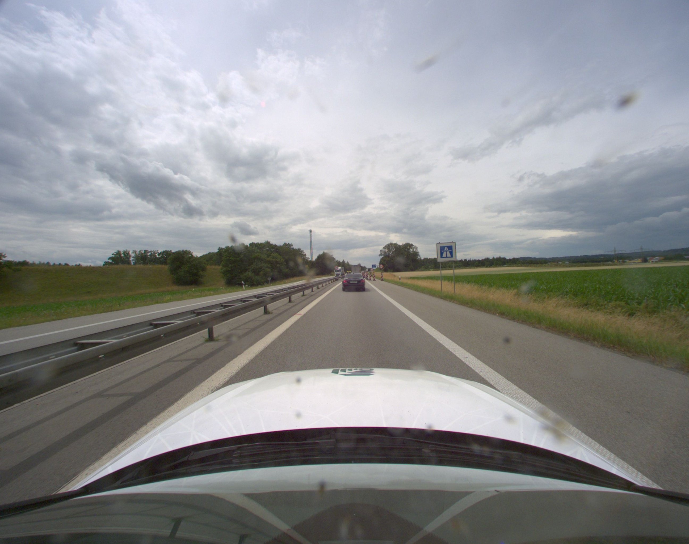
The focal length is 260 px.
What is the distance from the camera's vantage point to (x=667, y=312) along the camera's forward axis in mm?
10937

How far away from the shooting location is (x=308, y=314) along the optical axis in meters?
9.14

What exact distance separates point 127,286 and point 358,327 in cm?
9778

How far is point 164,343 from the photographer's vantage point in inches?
163

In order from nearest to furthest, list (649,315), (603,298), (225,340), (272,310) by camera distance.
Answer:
(225,340) → (272,310) → (649,315) → (603,298)

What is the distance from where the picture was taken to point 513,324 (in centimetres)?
688

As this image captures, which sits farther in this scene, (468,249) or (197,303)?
(468,249)

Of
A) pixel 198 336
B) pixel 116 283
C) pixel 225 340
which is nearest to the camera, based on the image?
pixel 225 340

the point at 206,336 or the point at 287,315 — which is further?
the point at 287,315

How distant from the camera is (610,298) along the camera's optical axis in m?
16.3

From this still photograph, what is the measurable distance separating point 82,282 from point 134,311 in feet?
289

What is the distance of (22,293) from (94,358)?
9785 cm

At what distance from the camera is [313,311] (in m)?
9.90

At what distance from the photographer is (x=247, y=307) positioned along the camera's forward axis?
24.9 feet

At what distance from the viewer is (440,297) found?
14.4m

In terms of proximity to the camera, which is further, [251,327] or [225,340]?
[251,327]

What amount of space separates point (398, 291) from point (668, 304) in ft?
46.5

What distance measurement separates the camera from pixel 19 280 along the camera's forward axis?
219 ft

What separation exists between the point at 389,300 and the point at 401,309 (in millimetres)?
3150

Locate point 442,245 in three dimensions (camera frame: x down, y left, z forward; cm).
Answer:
(-168, -623, 1729)

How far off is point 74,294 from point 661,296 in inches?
4107

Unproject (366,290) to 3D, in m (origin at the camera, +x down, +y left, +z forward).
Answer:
(1.57, -1.35, 19.97)

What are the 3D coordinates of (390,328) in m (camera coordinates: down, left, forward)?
(1.49, -1.09, 6.75)
